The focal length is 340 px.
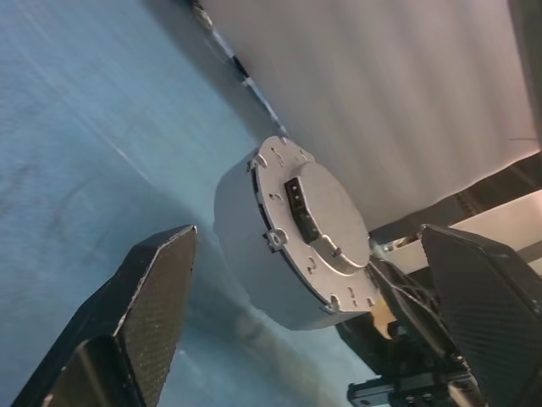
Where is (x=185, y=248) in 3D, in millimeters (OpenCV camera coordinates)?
(-24, 12, 95)

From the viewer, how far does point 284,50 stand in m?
0.619

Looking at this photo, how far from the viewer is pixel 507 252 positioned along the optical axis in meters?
0.075

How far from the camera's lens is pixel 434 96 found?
641mm

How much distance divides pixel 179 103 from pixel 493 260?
12.38 inches

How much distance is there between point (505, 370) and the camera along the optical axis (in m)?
0.067

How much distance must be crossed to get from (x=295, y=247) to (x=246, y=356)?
106 millimetres

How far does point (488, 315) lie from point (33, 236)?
0.150 meters

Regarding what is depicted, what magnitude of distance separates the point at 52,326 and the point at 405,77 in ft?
2.197

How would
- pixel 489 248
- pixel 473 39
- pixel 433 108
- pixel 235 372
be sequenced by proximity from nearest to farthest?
pixel 489 248 → pixel 235 372 → pixel 473 39 → pixel 433 108

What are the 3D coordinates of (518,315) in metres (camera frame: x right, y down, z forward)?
(0.047, 0.021, 0.063)

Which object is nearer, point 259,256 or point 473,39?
point 259,256

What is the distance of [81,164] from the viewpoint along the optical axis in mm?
171

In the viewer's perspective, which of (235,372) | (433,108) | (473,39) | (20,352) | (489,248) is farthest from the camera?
(433,108)

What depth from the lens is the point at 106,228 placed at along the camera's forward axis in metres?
0.161

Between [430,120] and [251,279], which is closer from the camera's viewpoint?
[251,279]

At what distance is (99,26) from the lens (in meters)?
0.271

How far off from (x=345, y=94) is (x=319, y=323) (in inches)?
23.47

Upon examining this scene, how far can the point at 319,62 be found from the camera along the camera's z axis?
625 millimetres

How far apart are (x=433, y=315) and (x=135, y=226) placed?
15.9 centimetres

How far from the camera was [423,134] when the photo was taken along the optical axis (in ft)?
2.268

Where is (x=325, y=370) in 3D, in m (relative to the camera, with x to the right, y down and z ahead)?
(0.045, 0.135, 0.275)

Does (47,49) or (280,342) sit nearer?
(47,49)
